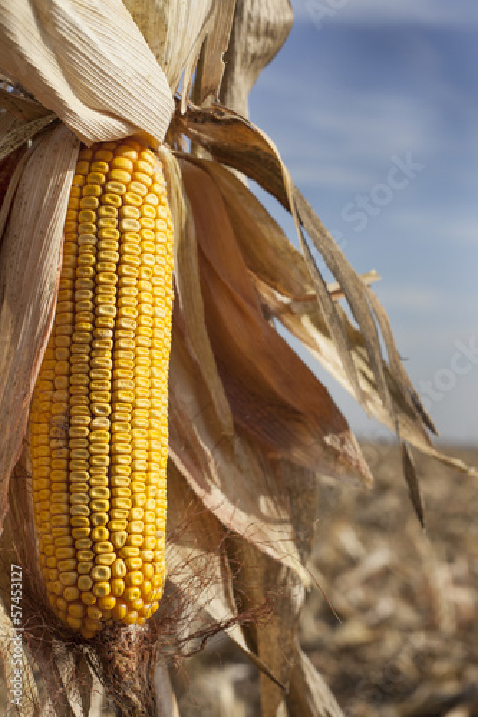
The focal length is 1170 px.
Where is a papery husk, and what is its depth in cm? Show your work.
Position in the image: (302, 286)
Edges: (195, 108), (465, 472)
Apparent size = sqrt((465 - 195)^2 + (472 - 108)^2) = 453 px
True size ≈ 17.8 cm
Depth = focal length * true size / apparent size = 1170 * 17.8 / 453 = 46.0 cm
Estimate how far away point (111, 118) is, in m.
0.39
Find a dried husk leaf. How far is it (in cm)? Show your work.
Position in the image: (310, 319)
Edges: (190, 158), (462, 471)
Apparent size = sqrt((462 - 190)^2 + (471 - 158)^2) = 415 px
True size ≈ 16.5 cm
Depth = focal length * true size / apparent size = 1170 * 16.5 / 415 = 46.5 cm
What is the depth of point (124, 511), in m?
0.39
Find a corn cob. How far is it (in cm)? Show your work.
Position in the image: (108, 397)
Edges: (91, 634), (125, 139)
Apparent size = sqrt((125 - 91)^2 + (634 - 139)^2) = 496 px
True size ≈ 16.4 cm
Depth = focal length * true size / apparent size = 1170 * 16.4 / 496 = 38.7 cm
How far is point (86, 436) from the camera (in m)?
0.38
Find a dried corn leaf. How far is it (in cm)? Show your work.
Position in the image: (261, 352)
Edges: (181, 165), (322, 469)
Apparent size = sqrt((322 - 181)^2 + (469 - 165)^2) = 335 px
True size ≈ 13.0 cm
Depth = focal length * true size / apparent size = 1170 * 13.0 / 335 = 45.4 cm
